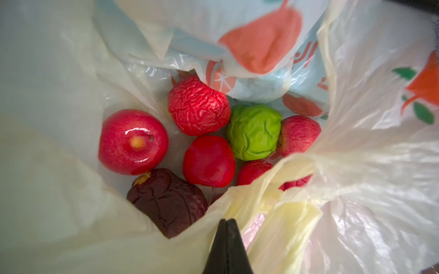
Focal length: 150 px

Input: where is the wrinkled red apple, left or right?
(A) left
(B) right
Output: B
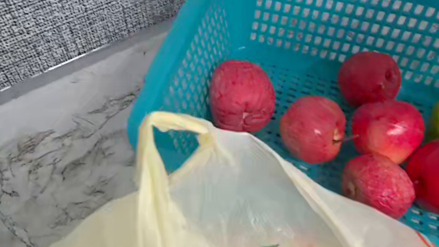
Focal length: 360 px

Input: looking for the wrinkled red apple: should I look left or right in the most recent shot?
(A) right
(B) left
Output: A
